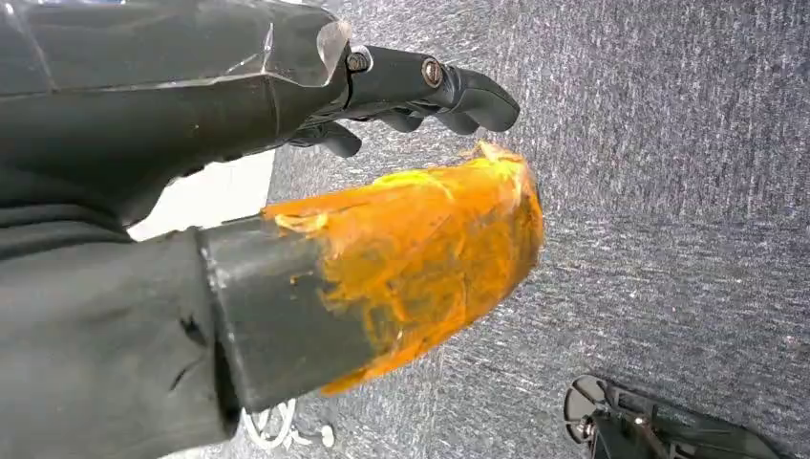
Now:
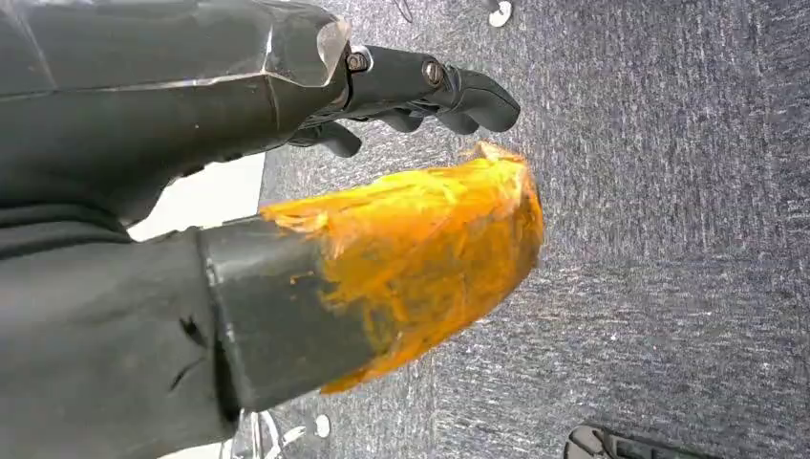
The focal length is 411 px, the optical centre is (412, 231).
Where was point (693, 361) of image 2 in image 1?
[712, 327]
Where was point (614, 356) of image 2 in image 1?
[630, 313]
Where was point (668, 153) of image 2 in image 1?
[726, 106]
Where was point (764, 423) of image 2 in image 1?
[774, 392]
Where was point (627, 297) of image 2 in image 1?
[653, 256]
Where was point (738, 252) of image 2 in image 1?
[785, 221]
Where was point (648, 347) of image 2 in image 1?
[667, 308]
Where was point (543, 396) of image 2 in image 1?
[551, 343]
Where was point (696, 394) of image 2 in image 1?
[709, 358]
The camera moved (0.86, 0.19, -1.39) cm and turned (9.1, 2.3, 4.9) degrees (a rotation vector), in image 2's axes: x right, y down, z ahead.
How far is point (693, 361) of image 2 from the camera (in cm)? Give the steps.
In image 1: (712, 327)
Lens distortion: small
With the camera's turn undone = (712, 327) rotated by (-9.1, -2.3, -4.9) degrees = (710, 369)
Shift in x = 710 - 693 = 17 px
Pixels from centre = 710 - 412 = 298 px
Depth = (focal length × move right - pixels from centre × move ahead) / shift = (411 × 0.86 - 298 × (-1.39)) / 17 = (353.46 - (-414.22)) / 17 = 767.68 / 17 = 45.2 cm
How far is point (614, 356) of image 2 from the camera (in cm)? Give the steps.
In image 1: (630, 313)
Lens distortion: small
With the camera's turn undone = (630, 313) rotated by (-9.1, -2.3, -4.9) degrees = (627, 362)
Shift in x = 627 - 614 = 13 px
Pixels from centre = 627 - 412 = 215 px
Depth = (focal length × move right - pixels from centre × move ahead) / shift = (411 × 0.86 - 215 × (-1.39)) / 13 = (353.46 - (-298.85)) / 13 = 652.31 / 13 = 50.2 cm
